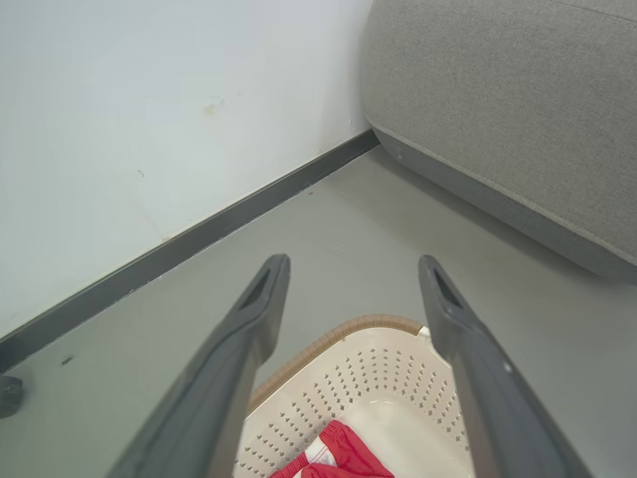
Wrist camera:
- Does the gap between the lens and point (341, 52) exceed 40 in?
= No
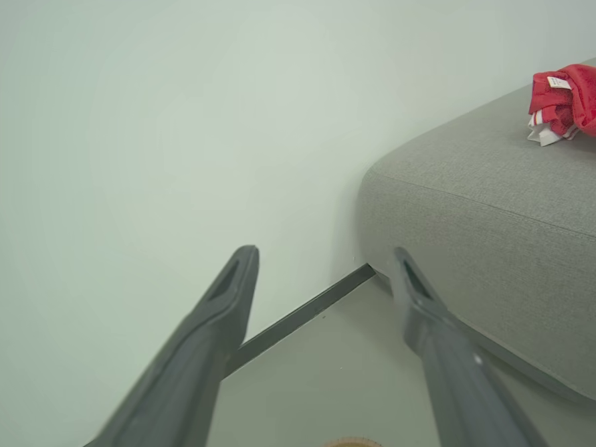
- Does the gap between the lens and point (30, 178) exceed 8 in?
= Yes
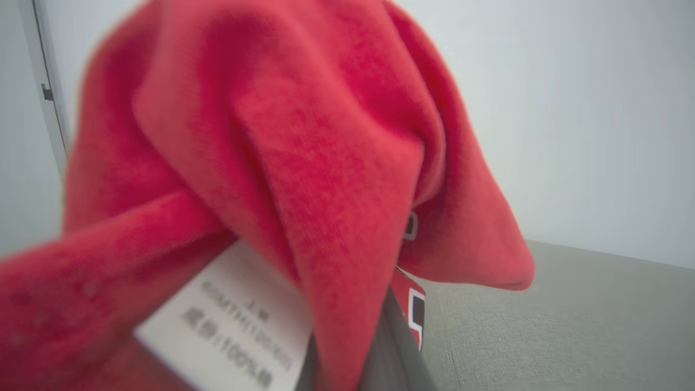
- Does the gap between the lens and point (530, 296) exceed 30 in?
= No
